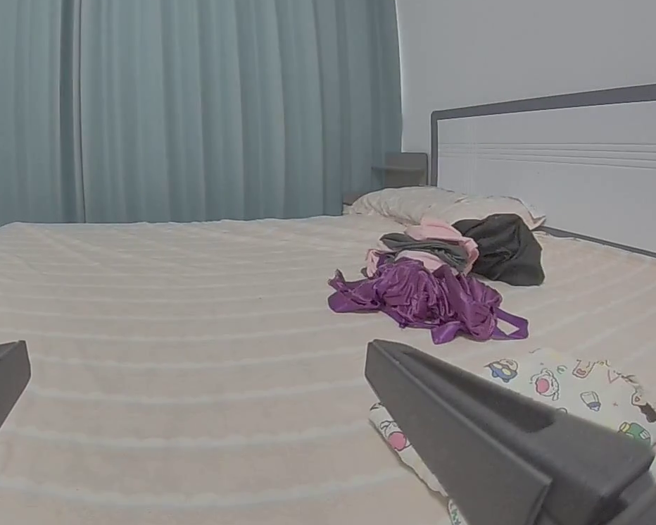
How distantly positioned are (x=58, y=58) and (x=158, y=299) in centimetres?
141.2

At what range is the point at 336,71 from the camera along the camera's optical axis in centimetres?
176.4

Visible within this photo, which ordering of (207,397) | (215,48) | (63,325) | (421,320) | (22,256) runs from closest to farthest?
(207,397) → (63,325) → (421,320) → (22,256) → (215,48)

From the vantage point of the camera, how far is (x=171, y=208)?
1616mm

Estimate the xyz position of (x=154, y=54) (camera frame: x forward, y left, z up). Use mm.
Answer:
(1370, 763, 958)

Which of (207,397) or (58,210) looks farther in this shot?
(58,210)

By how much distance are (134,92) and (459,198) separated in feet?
4.824

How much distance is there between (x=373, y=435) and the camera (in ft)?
1.374

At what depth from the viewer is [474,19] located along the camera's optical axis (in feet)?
4.467

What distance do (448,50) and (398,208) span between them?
815 millimetres

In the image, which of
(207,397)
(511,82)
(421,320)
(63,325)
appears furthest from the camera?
(511,82)

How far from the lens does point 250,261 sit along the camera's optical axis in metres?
0.982

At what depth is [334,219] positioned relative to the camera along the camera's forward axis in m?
1.531

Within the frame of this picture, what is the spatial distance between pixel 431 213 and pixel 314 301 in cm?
66.2

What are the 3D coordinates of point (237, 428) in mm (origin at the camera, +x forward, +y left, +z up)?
(405, 90, -191)

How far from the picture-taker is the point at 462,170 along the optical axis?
161.2 centimetres

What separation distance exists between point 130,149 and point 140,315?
1.185 m

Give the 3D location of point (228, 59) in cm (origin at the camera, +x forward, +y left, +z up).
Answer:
(151.6, 43.0, 95.8)

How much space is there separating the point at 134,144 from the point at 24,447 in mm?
1511

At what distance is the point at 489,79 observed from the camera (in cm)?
138.6

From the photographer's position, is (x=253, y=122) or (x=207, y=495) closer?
(x=207, y=495)

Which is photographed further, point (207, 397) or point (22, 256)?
point (22, 256)

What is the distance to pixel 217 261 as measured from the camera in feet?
3.143
